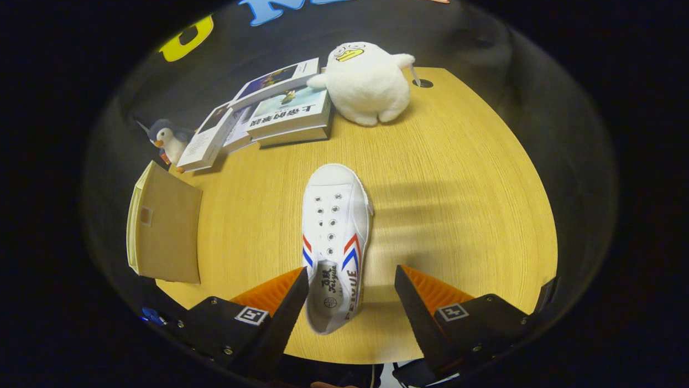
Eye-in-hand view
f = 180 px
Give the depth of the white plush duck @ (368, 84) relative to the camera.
9.1 in

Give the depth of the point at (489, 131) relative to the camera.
10.5 in

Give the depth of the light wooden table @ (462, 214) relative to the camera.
8.8 in

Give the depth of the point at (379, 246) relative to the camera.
9.3 in

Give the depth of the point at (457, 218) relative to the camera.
8.8 in

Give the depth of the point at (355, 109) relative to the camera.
11.5 in

